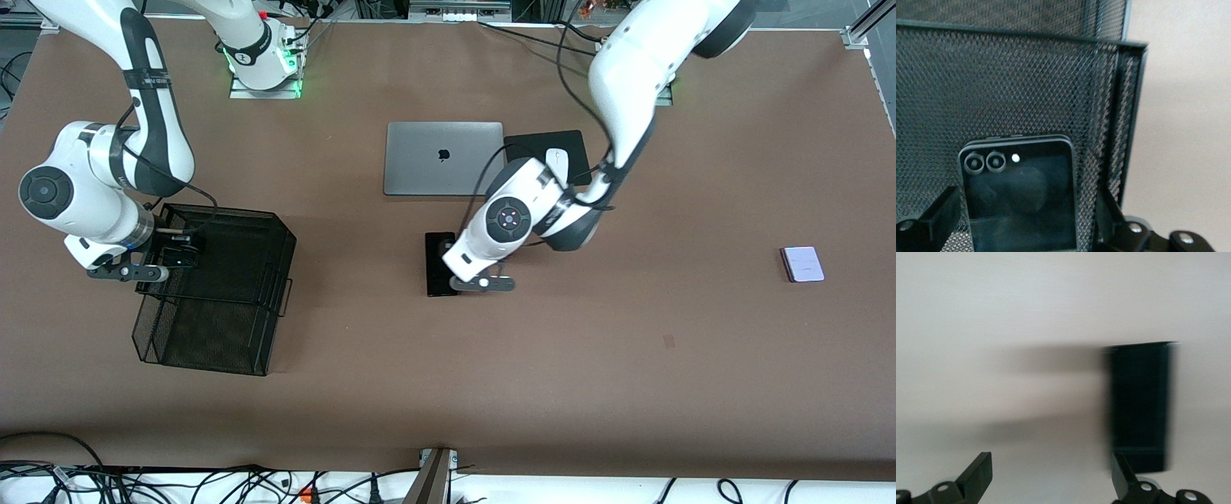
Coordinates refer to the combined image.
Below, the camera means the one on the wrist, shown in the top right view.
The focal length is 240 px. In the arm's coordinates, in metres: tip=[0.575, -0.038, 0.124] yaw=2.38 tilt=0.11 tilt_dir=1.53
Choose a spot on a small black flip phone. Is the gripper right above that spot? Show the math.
Small black flip phone: pixel (1020, 202)
Spot straight below the gripper: (1030, 194)
Error right in the picture ≈ -0.007 m
Error up in the picture ≈ 0.000 m
Picture right, in the arm's axes = (cos(yaw), sin(yaw)) = (cos(2.38), sin(2.38)) = (-0.724, 0.690)
Picture up, in the arm's axes = (-sin(yaw), cos(yaw)) = (-0.690, -0.724)
Move = error right * picture right + error up * picture up = -0.007 * (-0.724, 0.690) + 0.000 * (-0.690, -0.724) = (0.005, -0.005) m
Goal = tip + move = (0.575, -0.038) + (0.005, -0.005) = (0.580, -0.043) m
Length of the move = sqrt(0.005^2 + (-0.005)^2) = 0.007 m
Lined up (within 0.02 m)? 0.007 < 0.02, so yes
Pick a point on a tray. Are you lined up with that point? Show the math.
Tray: pixel (1002, 82)
Spot straight below the gripper: (1030, 194)
Error right in the picture ≈ -0.027 m
Error up in the picture ≈ 0.069 m
Picture right, in the arm's axes = (cos(yaw), sin(yaw)) = (cos(2.38), sin(2.38)) = (-0.724, 0.690)
Picture up, in the arm's axes = (-sin(yaw), cos(yaw)) = (-0.690, -0.724)
Move = error right * picture right + error up * picture up = -0.027 * (-0.724, 0.690) + 0.069 * (-0.690, -0.724) = (-0.028, -0.069) m
Goal = tip + move = (0.575, -0.038) + (-0.028, -0.069) = (0.547, -0.107) m
Length of the move = sqrt((-0.028)^2 + (-0.069)^2) = 0.074 m
Lined up (within 0.02 m)? 0.074 >= 0.02, so no
